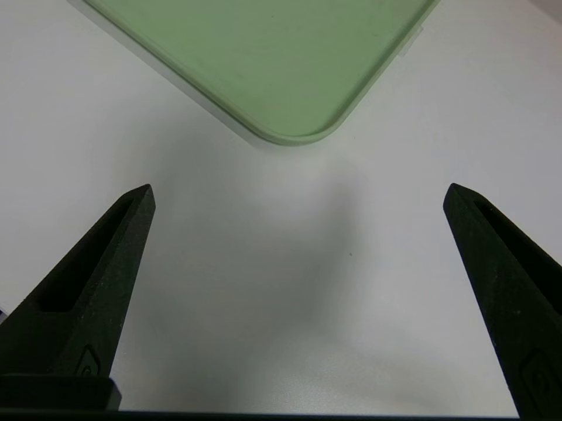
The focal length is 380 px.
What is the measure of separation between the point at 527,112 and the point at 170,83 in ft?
0.75

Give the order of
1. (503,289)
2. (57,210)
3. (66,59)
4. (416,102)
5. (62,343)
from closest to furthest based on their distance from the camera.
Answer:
(62,343) → (503,289) → (57,210) → (66,59) → (416,102)

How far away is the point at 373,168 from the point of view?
0.22 m

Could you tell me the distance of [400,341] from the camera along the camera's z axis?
0.20 meters

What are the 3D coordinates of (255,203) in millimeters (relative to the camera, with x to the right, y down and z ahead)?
(-14, -4, 201)

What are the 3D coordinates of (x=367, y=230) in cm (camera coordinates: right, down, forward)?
(4.7, 1.1, 21.0)

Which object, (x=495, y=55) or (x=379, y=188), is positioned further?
(x=495, y=55)

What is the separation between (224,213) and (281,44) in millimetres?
110

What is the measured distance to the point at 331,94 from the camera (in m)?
0.23

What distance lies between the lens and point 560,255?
230 millimetres

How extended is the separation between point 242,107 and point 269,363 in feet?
0.44

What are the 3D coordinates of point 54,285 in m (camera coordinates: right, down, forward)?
(-0.049, 0.016, 0.079)

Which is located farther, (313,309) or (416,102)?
(416,102)

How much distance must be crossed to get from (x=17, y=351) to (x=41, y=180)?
0.475 feet

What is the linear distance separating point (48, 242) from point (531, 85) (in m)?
0.31

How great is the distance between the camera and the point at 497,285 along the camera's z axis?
90 mm

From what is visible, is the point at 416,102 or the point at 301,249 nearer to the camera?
the point at 301,249

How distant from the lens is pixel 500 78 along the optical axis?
10.16 inches

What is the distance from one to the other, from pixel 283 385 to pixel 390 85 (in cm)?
18.4

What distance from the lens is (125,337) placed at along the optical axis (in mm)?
172

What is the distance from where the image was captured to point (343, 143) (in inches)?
8.71

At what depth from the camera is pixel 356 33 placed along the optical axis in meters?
0.24

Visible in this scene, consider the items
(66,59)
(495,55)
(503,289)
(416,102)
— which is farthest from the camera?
(495,55)
